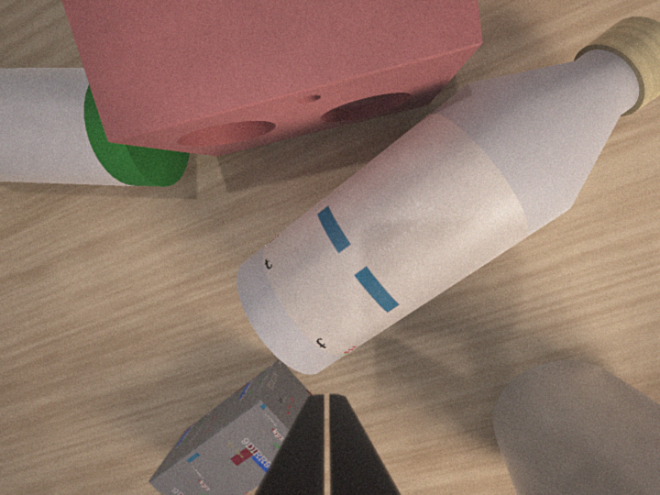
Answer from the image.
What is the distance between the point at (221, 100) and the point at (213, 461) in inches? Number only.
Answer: 6.8
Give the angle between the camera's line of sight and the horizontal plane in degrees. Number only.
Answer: 76
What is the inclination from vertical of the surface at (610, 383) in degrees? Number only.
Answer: 5
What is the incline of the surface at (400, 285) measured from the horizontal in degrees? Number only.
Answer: 20
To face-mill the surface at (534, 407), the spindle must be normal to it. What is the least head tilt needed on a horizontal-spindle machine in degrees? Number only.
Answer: 5
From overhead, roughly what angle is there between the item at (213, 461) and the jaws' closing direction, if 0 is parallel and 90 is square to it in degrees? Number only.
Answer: 41
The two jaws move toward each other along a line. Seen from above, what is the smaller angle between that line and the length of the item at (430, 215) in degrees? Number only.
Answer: 38
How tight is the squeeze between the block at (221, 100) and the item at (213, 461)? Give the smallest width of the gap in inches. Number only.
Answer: 4.7
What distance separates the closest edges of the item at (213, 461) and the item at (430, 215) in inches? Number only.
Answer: 1.4
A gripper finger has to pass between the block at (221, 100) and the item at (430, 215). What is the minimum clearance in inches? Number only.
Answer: 0.2
